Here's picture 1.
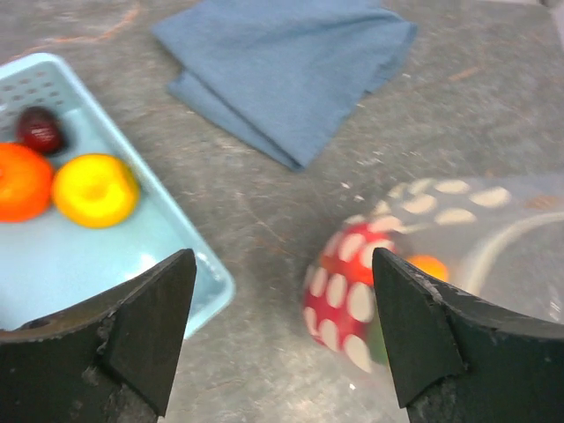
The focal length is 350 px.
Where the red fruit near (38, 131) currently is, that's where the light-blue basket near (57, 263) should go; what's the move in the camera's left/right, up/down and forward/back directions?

left: 0.008 meters, up: 0.133 meters, back: 0.017 meters

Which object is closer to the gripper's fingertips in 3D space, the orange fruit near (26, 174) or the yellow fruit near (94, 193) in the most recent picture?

the yellow fruit

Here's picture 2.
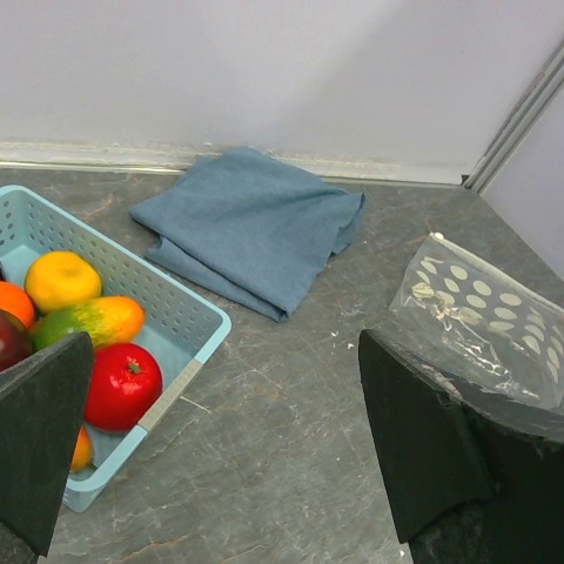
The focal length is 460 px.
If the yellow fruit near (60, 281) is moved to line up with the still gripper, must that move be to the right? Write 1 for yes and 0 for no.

1

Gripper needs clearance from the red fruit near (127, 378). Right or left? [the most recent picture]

right

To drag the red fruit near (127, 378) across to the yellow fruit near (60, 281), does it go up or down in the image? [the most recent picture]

up

